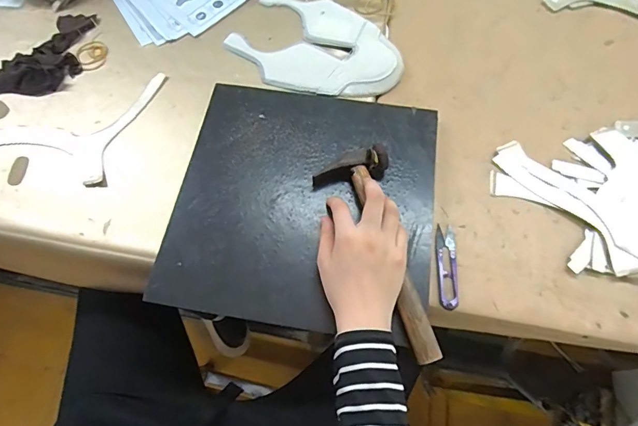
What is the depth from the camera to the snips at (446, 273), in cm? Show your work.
Edges: (448, 225), (453, 310)
True span across the line of sight ≈ 9.6 cm
Span in the image = sqrt((453 - 448)^2 + (310 - 225)^2) = 85 px
Focal length ≈ 410 px
Depth = focal length * true span / span in the image = 410 * 9.6 / 85 = 46.3 cm
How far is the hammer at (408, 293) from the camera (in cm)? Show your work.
Edges: (359, 148), (418, 364)
True span across the line of sight ≈ 24.1 cm
Span in the image = sqrt((418 - 359)^2 + (364 - 148)^2) = 224 px
Depth = focal length * true span / span in the image = 410 * 24.1 / 224 = 44.1 cm
